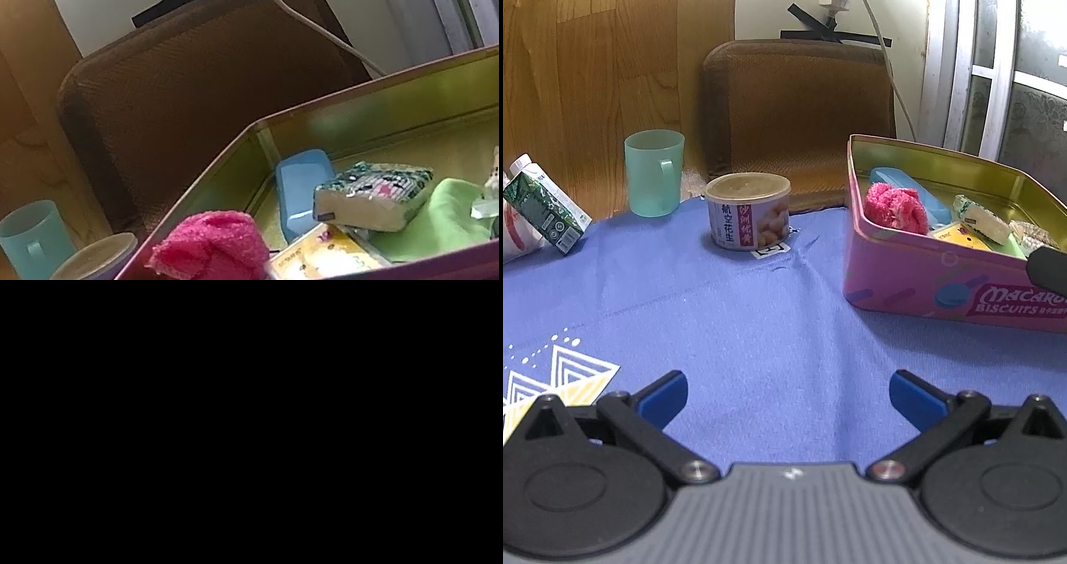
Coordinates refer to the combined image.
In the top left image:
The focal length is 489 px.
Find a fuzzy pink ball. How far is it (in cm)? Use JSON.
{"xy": [207, 252], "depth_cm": 28.3}
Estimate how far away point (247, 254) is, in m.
0.287
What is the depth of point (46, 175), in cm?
59.1
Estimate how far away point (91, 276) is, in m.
0.364
